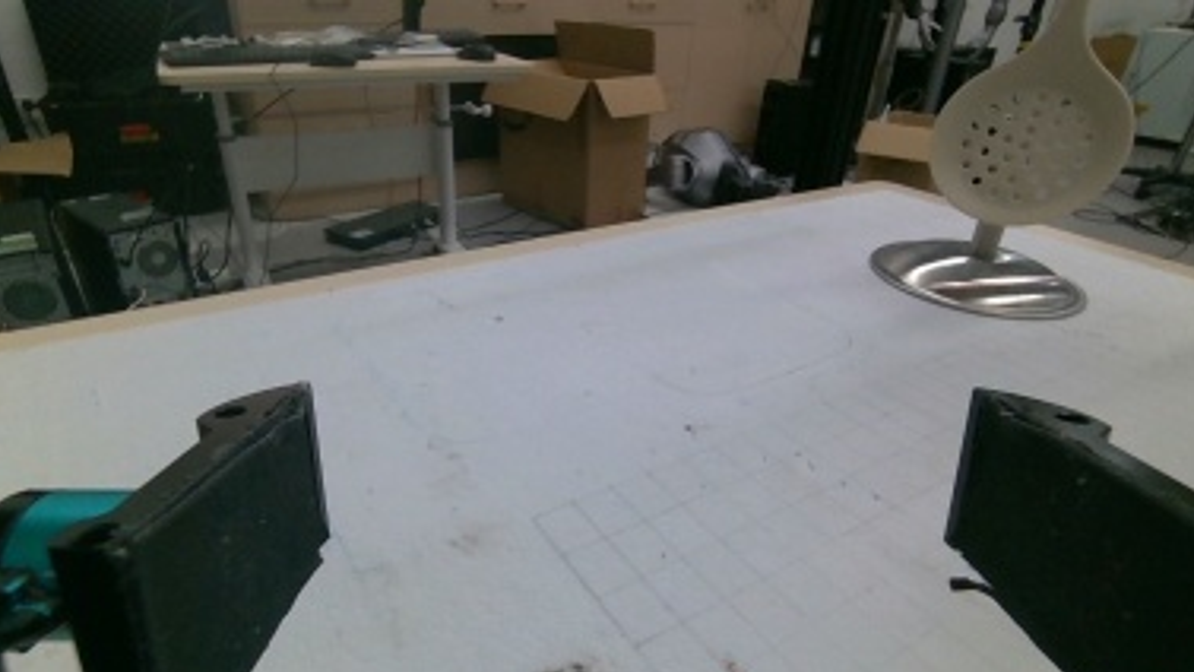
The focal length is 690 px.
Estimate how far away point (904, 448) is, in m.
0.33
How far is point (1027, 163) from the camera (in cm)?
44.1
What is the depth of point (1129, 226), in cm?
271.7
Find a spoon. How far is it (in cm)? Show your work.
Location: (1030, 128)
Edges: (940, 120), (1097, 195)
Size in the image = √((1097 - 940)² + (195 - 120)²) = 174 px
Real size ≈ 10.5 cm
Distance from the camera = focal length × real size / size in the image = 690 × 10.5 / 174 = 41.6 cm
